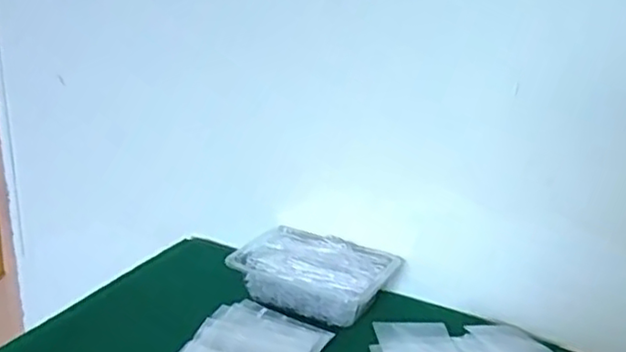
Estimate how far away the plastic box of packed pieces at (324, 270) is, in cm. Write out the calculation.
Edge pixels: (226, 256), (373, 300)
Physical size ≈ 18.4 cm
Size in the image = √((373 - 226)² + (300 - 256)²) = 153 px
Focal length ≈ 670 px
Distance from the camera = focal length · physical size / size in the image = 670 · 18.4 / 153 = 80.6 cm
